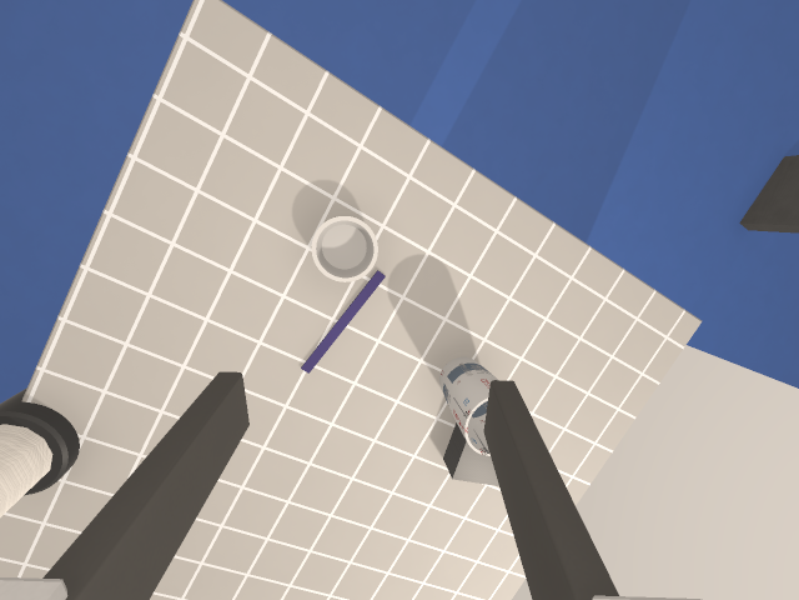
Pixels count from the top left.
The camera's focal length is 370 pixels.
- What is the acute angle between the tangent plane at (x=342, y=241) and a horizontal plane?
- 0°
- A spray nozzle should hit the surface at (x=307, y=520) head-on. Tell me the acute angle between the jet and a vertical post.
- 0°
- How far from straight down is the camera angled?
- 17°
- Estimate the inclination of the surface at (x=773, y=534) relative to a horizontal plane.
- 90°
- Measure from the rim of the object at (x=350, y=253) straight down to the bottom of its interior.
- 23 millimeters
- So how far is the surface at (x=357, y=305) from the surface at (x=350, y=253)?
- 55 millimeters
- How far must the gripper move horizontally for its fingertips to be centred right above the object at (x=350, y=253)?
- 20 millimeters
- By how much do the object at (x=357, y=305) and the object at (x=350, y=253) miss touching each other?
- 14 millimeters
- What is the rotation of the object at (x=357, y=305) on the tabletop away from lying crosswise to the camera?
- 51°
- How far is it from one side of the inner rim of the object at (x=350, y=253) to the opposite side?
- 53 millimeters
